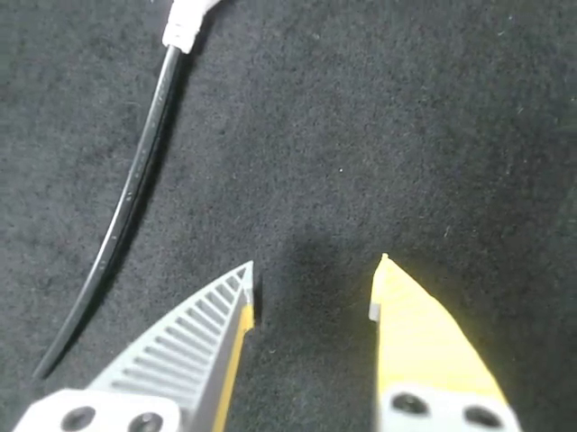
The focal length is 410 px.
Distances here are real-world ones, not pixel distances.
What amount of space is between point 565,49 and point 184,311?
0.17m

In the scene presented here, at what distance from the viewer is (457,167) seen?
15.3 cm

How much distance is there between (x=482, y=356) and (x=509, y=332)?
1.4cm

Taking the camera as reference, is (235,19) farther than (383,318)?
Yes

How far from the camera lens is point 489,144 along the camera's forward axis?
0.504 ft

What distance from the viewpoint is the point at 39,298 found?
15.1 centimetres

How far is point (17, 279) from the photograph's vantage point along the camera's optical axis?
150 mm

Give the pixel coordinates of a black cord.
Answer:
(132, 197)

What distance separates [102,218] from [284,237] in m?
0.07

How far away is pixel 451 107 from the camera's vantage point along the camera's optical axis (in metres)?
0.15

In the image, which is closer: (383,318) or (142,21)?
(383,318)

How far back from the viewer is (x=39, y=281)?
15.0 centimetres

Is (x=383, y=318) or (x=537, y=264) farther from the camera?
(x=537, y=264)

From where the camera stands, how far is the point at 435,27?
152mm

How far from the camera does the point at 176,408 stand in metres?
0.07

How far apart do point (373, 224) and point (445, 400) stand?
82 millimetres

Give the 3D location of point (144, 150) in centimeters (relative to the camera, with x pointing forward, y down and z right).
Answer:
(14.9, -2.2, -4.8)

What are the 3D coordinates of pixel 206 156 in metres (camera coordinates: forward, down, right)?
(0.151, -0.020, -0.026)
